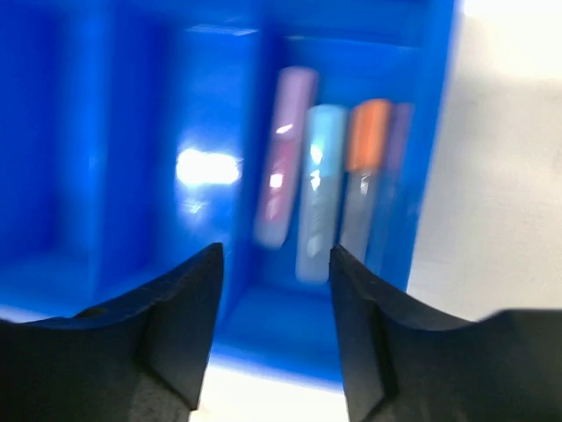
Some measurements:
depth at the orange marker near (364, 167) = 8 inches
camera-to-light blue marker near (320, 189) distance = 9 inches
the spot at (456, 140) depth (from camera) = 9 inches
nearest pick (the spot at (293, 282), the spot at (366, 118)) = The spot at (366, 118)
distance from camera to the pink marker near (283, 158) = 9 inches
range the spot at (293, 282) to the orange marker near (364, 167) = 4 inches
